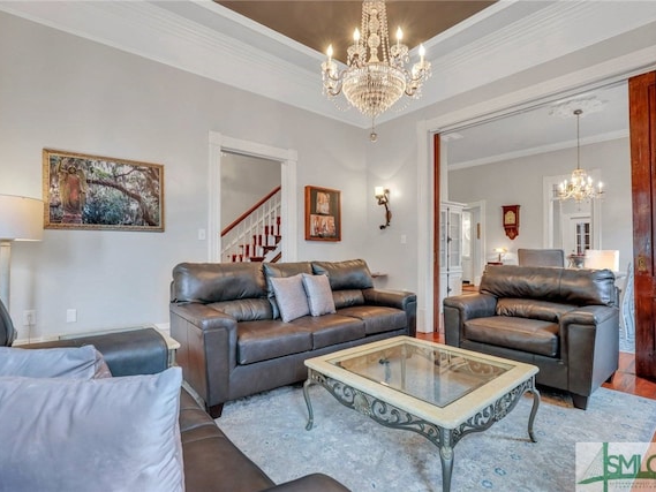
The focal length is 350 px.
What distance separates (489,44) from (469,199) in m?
5.21

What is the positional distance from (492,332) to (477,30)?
303cm

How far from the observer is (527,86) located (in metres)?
3.57

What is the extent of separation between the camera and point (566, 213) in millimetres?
7246

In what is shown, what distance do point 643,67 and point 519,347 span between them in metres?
2.55

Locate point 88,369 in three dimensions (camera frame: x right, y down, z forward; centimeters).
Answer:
(-61, 32, 88)

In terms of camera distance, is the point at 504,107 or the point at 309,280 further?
the point at 504,107

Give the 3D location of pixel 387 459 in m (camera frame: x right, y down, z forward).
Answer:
(0.30, 1.07, 1.75)

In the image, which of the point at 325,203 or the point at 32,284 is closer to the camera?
the point at 32,284

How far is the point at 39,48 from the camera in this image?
289cm

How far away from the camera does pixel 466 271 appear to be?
8.98m

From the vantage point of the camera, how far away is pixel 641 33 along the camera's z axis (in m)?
2.90

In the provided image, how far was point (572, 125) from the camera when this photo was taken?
5871 millimetres

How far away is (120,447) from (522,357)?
273 centimetres

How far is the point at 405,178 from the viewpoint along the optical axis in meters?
4.77

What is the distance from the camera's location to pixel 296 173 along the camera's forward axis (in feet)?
15.0

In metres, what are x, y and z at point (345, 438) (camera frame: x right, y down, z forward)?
(0.10, 1.08, 1.95)

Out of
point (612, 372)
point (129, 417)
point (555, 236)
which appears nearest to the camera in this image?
point (129, 417)

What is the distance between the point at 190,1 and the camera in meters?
3.18

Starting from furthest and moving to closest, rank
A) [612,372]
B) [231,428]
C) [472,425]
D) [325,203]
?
1. [325,203]
2. [612,372]
3. [231,428]
4. [472,425]

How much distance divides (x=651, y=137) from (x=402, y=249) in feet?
8.84

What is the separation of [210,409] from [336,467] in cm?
93

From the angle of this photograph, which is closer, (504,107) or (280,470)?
(280,470)
